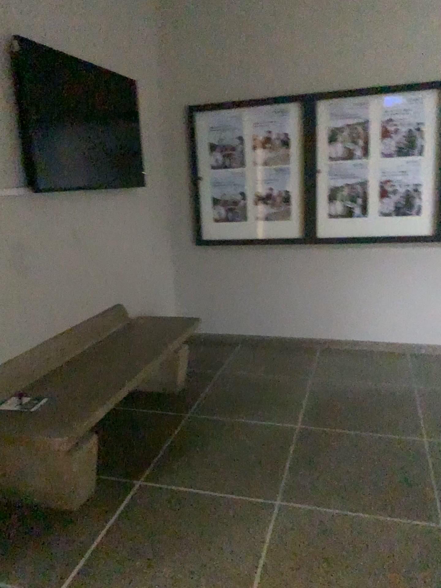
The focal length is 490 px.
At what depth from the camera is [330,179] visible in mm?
3791

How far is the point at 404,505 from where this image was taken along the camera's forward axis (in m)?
2.11

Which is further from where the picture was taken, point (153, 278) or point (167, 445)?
point (153, 278)

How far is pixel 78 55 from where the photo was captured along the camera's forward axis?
2.86 m

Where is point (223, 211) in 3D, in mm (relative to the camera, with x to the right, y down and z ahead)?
(28, -642, 4113)

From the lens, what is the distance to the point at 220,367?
12.3 feet

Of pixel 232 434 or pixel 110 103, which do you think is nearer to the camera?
pixel 232 434

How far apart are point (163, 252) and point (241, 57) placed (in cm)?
165

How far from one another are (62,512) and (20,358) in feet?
2.49

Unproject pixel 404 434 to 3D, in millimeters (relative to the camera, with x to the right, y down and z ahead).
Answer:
(1015, 805, 2682)

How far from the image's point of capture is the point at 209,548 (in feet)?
6.31

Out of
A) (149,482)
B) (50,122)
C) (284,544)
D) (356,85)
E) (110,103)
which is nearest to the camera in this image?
(284,544)

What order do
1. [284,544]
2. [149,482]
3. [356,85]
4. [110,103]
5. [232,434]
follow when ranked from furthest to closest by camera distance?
[356,85] > [110,103] > [232,434] > [149,482] > [284,544]

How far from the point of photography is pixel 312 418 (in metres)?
2.91

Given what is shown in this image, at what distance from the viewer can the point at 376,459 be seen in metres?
2.46

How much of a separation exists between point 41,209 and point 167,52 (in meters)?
2.03

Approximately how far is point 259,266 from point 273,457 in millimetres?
1922

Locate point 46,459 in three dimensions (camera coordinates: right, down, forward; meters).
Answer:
(-0.78, 0.77, 2.19)

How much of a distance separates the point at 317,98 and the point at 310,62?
0.27 metres

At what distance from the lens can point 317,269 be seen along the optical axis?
400 centimetres

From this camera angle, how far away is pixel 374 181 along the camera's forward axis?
369cm

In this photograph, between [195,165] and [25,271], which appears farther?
[195,165]

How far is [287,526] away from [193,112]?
316 centimetres
